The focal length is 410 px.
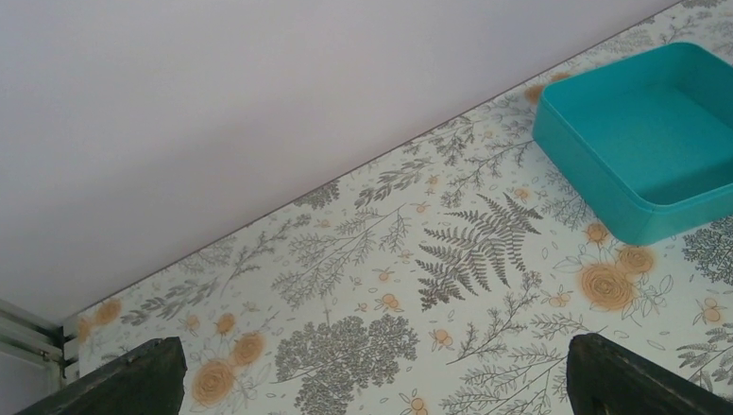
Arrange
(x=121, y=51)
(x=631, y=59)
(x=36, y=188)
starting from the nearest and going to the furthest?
(x=121, y=51), (x=36, y=188), (x=631, y=59)

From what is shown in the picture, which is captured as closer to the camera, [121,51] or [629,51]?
[121,51]

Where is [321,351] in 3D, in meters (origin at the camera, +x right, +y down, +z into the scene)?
(-0.041, 0.130, 0.369)

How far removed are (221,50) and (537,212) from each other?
33.5cm

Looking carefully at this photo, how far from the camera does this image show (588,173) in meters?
0.392

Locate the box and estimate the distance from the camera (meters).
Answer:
(653, 146), 0.437 meters

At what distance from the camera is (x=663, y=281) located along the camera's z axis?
0.353m

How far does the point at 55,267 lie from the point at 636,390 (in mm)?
494

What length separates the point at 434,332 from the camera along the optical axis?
361 mm

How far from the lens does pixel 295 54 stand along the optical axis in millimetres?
375

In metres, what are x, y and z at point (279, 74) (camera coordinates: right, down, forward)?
(-0.082, -0.124, 0.381)

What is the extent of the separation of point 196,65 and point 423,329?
30.0cm

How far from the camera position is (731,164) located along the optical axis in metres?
0.410

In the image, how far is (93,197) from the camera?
376mm

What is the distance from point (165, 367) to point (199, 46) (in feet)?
1.016

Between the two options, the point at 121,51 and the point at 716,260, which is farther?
the point at 716,260

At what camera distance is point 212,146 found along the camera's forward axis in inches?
15.70

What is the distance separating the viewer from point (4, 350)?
407 millimetres
